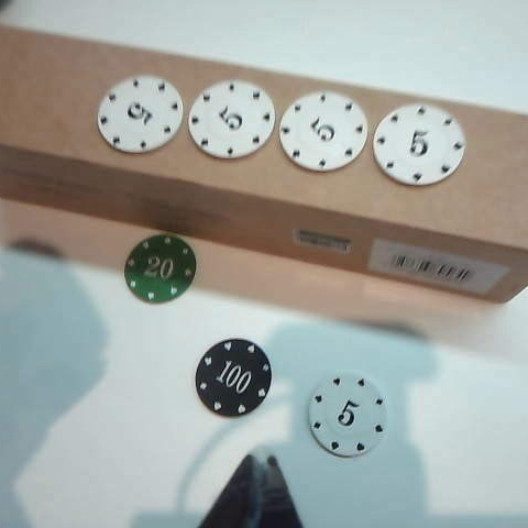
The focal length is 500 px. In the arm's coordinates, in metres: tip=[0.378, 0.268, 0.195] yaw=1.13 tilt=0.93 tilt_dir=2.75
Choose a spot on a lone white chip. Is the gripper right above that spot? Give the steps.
Lone white chip: at (349, 414)
Spot straight below the gripper: (310, 460)
Error right in the image ≈ 0.019 m
Error up in the image ≈ 0.021 m
Image right, in the arm's axes = (cos(yaw), sin(yaw)) = (cos(1.13), sin(1.13)) = (0.427, 0.904)
Image up, in the arm's axes = (-sin(yaw), cos(yaw)) = (-0.904, 0.427)
Move = error right × image right + error up × image up = 0.019 × (0.427, 0.904) + 0.021 × (-0.904, 0.427) = (-0.011, 0.026) m
New position = tip + move = (0.378, 0.268) + (-0.011, 0.026) = (0.367, 0.294) m
Length of the move = √((-0.011)² + 0.026²) = 0.028 m
Lined up (within 0.02 m)? 0.028 ≥ 0.02, so no
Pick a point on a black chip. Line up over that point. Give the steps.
Black chip: at (233, 375)
Spot straight below the gripper: (310, 460)
Error right in the image ≈ -0.039 m
Error up in the image ≈ 0.039 m
Image right, in the arm's axes = (cos(yaw), sin(yaw)) = (cos(1.13), sin(1.13)) = (0.427, 0.904)
Image up, in the arm's axes = (-sin(yaw), cos(yaw)) = (-0.904, 0.427)
Move = error right × image right + error up × image up = -0.039 × (0.427, 0.904) + 0.039 × (-0.904, 0.427) = (-0.052, -0.019) m
New position = tip + move = (0.378, 0.268) + (-0.052, -0.019) = (0.326, 0.249) m
Length of the move = √((-0.052)² + (-0.019)²) = 0.055 m
Already lined up (within 0.02 m)? 0.055 ≥ 0.02, so no
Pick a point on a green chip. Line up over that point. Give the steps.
Green chip: at (160, 267)
Spot straight below the gripper: (310, 460)
Error right in the image ≈ -0.084 m
Error up in the image ≈ 0.095 m
Image right, in the arm's axes = (cos(yaw), sin(yaw)) = (cos(1.13), sin(1.13)) = (0.427, 0.904)
Image up, in the arm's axes = (-sin(yaw), cos(yaw)) = (-0.904, 0.427)
Move = error right × image right + error up × image up = -0.084 × (0.427, 0.904) + 0.095 × (-0.904, 0.427) = (-0.122, -0.035) m
New position = tip + move = (0.378, 0.268) + (-0.122, -0.035) = (0.256, 0.233) m
Length of the move = √((-0.122)² + (-0.035)²) = 0.127 m
Already lined up (within 0.02 m)? 0.127 ≥ 0.02, so no
